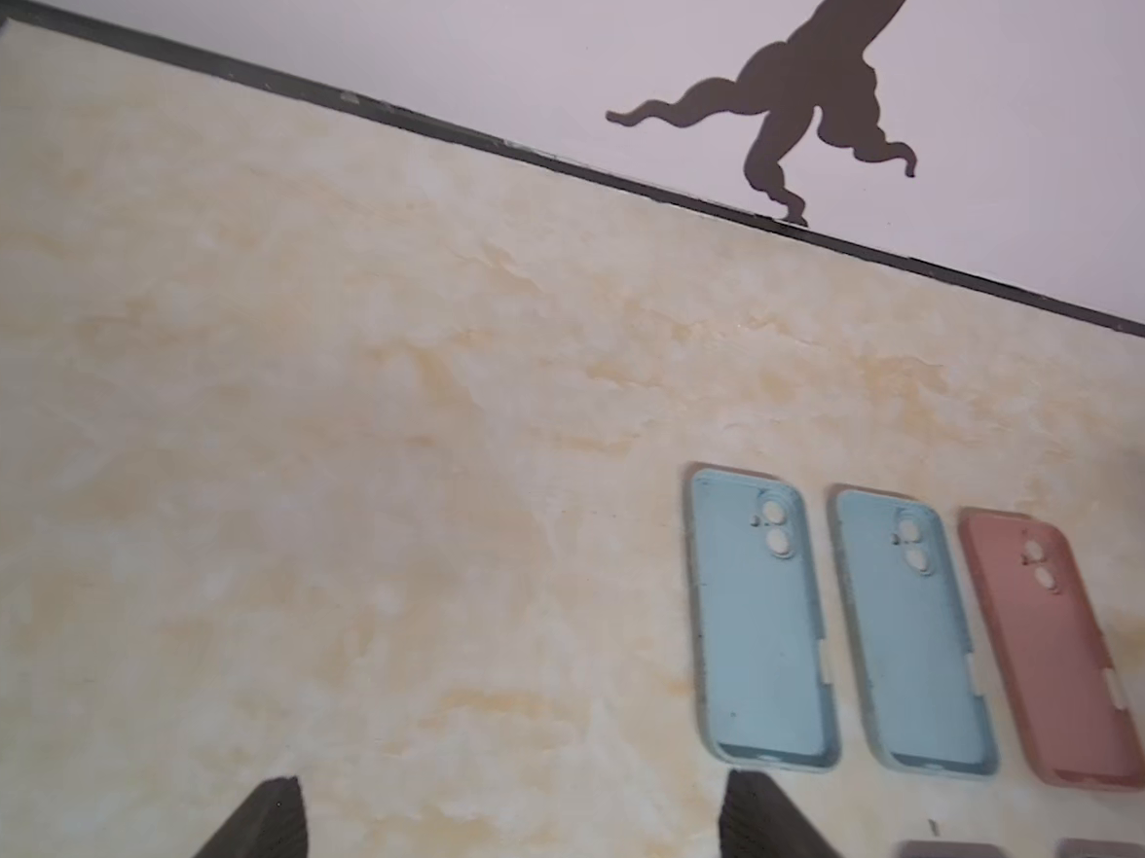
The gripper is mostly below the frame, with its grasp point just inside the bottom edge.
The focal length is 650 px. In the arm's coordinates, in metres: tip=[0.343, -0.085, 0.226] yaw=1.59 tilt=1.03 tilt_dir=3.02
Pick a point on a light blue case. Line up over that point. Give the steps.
Light blue case: pixel (768, 717)
Spot straight below the gripper: (392, 851)
Offset right in the image ≈ 0.187 m
Offset up in the image ≈ 0.056 m
Image right, in the arm's axes = (cos(yaw), sin(yaw)) = (cos(1.59), sin(1.59)) = (-0.019, 1.000)
Image up, in the arm's axes = (-sin(yaw), cos(yaw)) = (-1.000, -0.019)
Move = offset right · image right + offset up · image up = 0.187 · (-0.019, 1.000) + 0.056 · (-1.000, -0.019) = (-0.060, 0.186) m
Target = tip + move = (0.343, -0.085) + (-0.060, 0.186) = (0.283, 0.101) m
Length of the move = √((-0.060)² + 0.186²) = 0.195 m
Lined up to begin with (within 0.02 m)? 0.195 ≥ 0.02, so no
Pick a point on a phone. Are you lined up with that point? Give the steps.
Phone: pixel (1074, 721)
Spot straight below the gripper: (392, 851)
Offset right in the image ≈ 0.382 m
Offset up in the image ≈ 0.061 m
Image right, in the arm's axes = (cos(yaw), sin(yaw)) = (cos(1.59), sin(1.59)) = (-0.019, 1.000)
Image up, in the arm's axes = (-sin(yaw), cos(yaw)) = (-1.000, -0.019)
Move = offset right · image right + offset up · image up = 0.382 · (-0.019, 1.000) + 0.061 · (-1.000, -0.019) = (-0.068, 0.381) m
Target = tip + move = (0.343, -0.085) + (-0.068, 0.381) = (0.275, 0.296) m
Length of the move = √((-0.068)² + 0.381²) = 0.387 m
Lined up (within 0.02 m)? 0.387 ≥ 0.02, so no
